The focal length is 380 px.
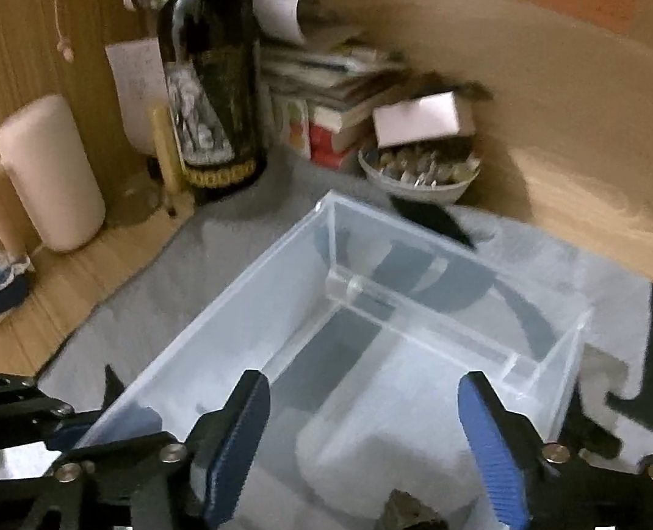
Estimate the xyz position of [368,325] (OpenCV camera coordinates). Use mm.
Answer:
(27, 39, 242)

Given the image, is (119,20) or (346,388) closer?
(346,388)

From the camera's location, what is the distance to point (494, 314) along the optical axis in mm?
198

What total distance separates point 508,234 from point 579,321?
15.3cm

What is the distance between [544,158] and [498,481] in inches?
12.42

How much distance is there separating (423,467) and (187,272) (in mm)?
216

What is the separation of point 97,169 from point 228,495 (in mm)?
410

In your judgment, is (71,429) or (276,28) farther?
(276,28)

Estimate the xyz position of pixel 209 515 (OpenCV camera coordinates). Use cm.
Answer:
(-2.5, 4.9, 6.1)

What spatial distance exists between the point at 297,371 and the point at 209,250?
0.426 feet

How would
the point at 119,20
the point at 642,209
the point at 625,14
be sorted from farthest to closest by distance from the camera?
the point at 119,20, the point at 642,209, the point at 625,14

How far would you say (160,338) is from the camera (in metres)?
0.239

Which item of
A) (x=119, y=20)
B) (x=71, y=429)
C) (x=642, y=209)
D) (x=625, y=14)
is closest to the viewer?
(x=71, y=429)

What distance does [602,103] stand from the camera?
23.4cm

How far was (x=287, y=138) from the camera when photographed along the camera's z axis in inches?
12.91

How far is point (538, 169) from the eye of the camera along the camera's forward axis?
308 mm

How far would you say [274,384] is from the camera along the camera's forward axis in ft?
0.704

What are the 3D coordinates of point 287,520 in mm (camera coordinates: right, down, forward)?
(-23, 129, 161)

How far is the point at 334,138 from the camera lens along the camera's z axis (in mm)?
302

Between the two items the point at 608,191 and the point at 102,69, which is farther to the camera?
the point at 102,69

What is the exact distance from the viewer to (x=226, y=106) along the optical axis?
0.253 meters

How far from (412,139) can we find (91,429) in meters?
0.290

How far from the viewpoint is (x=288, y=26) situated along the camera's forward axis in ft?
0.803
